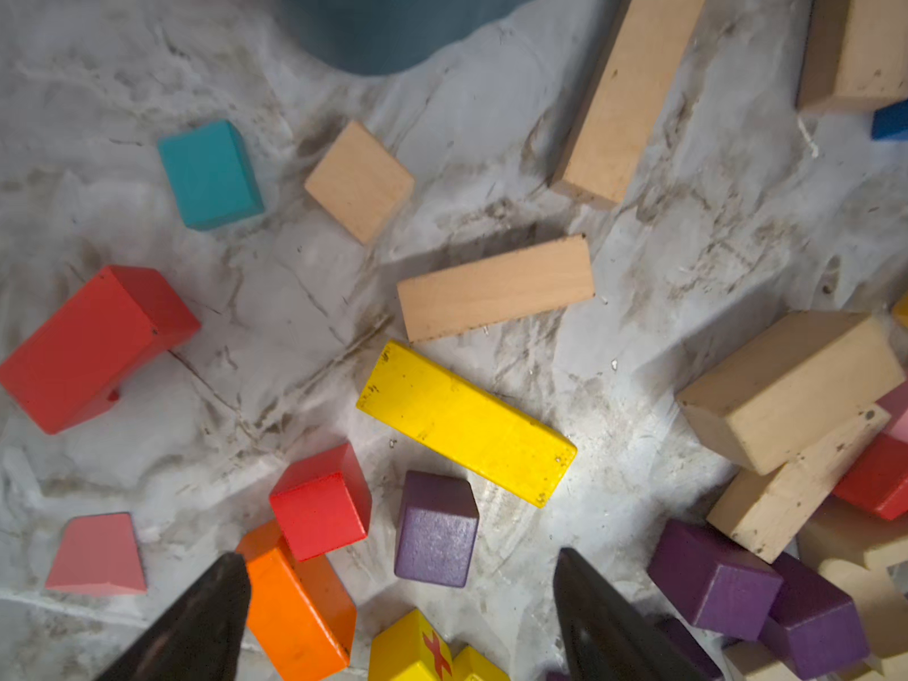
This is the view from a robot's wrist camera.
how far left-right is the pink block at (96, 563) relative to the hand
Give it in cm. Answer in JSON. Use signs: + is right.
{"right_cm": -13.9}
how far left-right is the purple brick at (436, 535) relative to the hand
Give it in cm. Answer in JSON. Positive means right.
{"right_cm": 1.3}
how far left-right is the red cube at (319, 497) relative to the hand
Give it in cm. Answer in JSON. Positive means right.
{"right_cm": -3.2}
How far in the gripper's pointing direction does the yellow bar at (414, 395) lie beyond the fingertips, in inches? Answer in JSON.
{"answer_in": 2.6}
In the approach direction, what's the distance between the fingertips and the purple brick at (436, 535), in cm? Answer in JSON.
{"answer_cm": 4.0}
